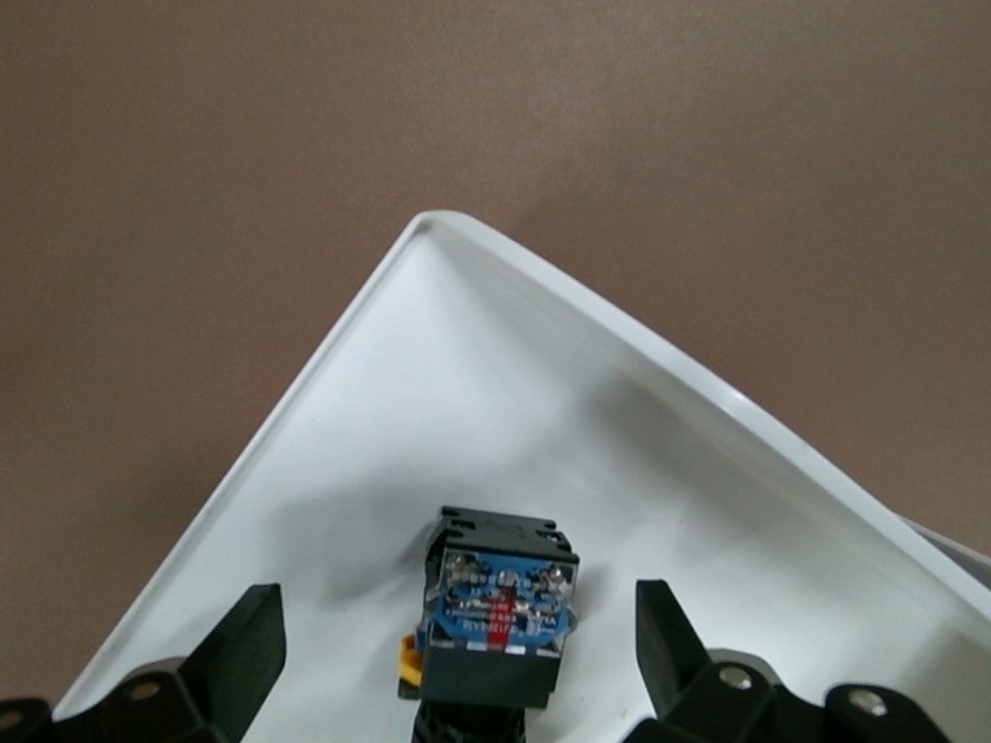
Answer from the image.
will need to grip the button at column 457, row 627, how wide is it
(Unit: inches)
Best guess: 1.4 in.
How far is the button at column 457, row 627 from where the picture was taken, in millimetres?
It's 138 mm away.
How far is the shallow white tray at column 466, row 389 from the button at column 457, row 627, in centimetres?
~5.8 cm
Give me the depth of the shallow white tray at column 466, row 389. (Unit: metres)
0.157 m.
